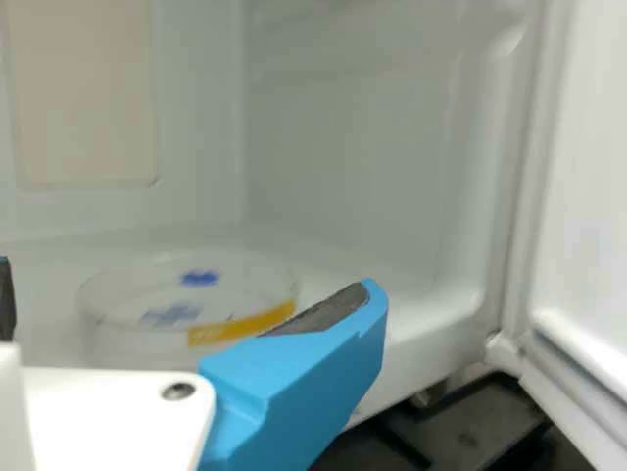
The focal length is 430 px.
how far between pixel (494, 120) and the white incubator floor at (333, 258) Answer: Roughly 0.143 meters in a straight line.
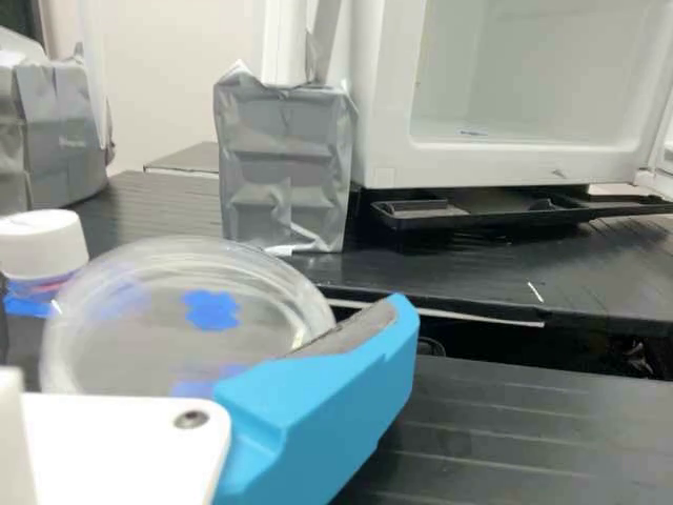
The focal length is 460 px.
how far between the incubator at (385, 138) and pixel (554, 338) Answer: Roughly 0.178 meters in a straight line.
